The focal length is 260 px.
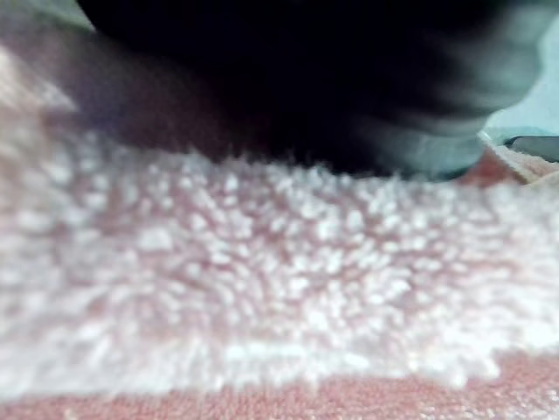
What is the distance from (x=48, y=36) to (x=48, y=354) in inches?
2.92

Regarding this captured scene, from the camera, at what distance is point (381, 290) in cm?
6.3

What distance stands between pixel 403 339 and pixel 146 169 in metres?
0.073

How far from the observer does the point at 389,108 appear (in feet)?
0.206

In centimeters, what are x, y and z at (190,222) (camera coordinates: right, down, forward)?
(-2.3, 0.1, 6.2)

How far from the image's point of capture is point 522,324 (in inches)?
2.51

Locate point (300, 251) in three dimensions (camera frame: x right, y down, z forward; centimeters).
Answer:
(0.3, 0.8, 6.3)

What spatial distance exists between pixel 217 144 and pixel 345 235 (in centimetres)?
4.0

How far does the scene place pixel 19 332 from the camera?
0.157 feet

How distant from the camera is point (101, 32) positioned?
0.070 m

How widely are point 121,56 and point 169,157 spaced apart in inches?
1.20

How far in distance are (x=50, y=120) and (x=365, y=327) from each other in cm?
8.8

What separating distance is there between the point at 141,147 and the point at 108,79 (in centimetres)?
2.0

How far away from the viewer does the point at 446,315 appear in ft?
0.207

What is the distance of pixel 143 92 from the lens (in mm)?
67

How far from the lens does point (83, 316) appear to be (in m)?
0.053

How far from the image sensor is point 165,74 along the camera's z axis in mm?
69

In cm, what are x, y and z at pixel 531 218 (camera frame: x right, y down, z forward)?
(6.5, 0.0, 7.0)
